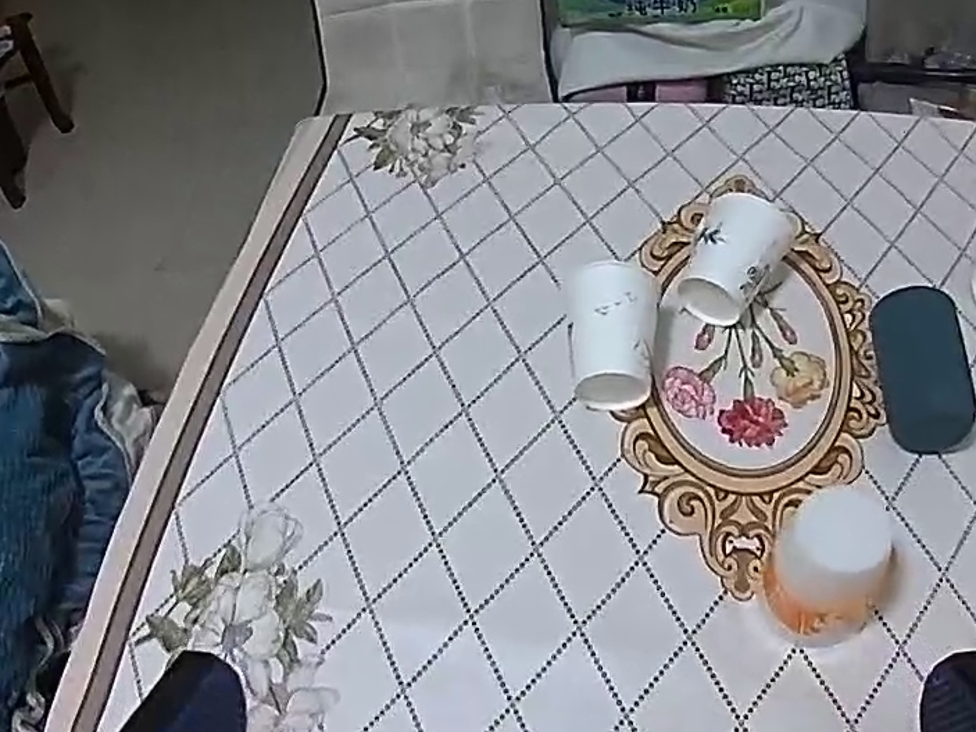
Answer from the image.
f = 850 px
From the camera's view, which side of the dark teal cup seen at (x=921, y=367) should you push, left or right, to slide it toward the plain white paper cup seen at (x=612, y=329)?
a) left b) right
b
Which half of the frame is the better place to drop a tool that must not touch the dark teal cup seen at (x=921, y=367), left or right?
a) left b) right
a
